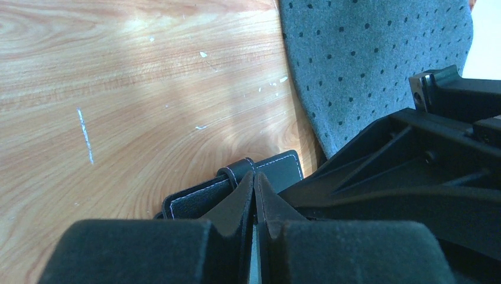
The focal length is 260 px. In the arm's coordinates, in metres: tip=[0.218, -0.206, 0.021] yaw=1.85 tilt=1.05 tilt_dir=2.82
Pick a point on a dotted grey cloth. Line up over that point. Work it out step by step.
Dotted grey cloth: at (362, 44)
Going straight down, the gripper lands at: (253, 176)
Gap right in the picture ~ 0.117 m
Gap up in the picture ~ 0.100 m
Picture right, in the arm's axes = (cos(yaw), sin(yaw)) = (cos(1.85), sin(1.85)) = (-0.276, 0.961)
Picture up, in the arm's axes = (-sin(yaw), cos(yaw)) = (-0.961, -0.276)
Move = gap right * picture right + gap up * picture up = 0.117 * (-0.276, 0.961) + 0.100 * (-0.961, -0.276) = (-0.128, 0.085) m
Goal = tip + move = (0.218, -0.206) + (-0.128, 0.085) = (0.090, -0.121) m
Distance to move = sqrt((-0.128)**2 + 0.085**2) = 0.154 m
Already lined up (within 0.02 m)? 0.154 >= 0.02, so no
